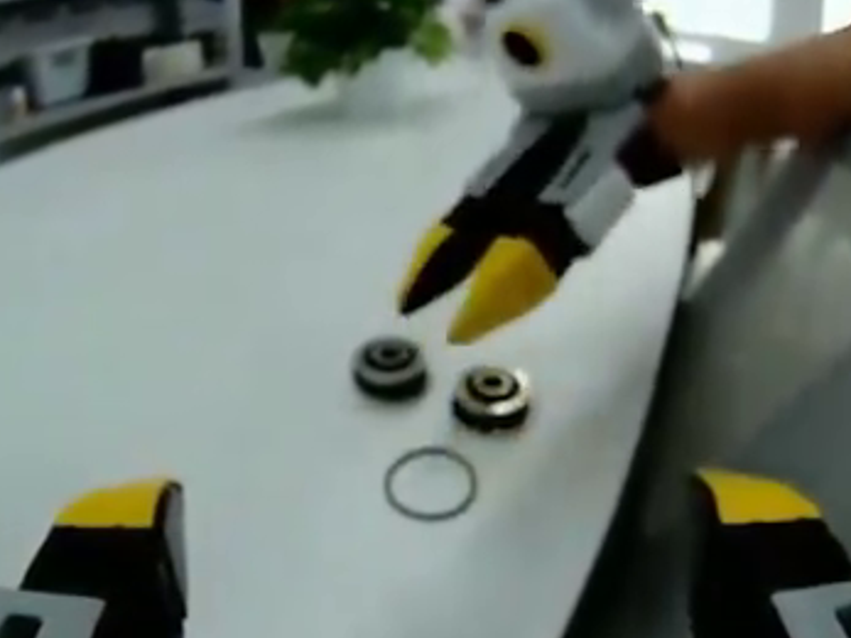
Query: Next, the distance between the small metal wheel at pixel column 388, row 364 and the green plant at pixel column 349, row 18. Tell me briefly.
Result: Best guess: 72.7 centimetres.
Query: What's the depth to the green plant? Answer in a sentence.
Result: Its depth is about 84.1 centimetres.
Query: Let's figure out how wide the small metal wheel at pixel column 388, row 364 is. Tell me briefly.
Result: About 4.1 centimetres.
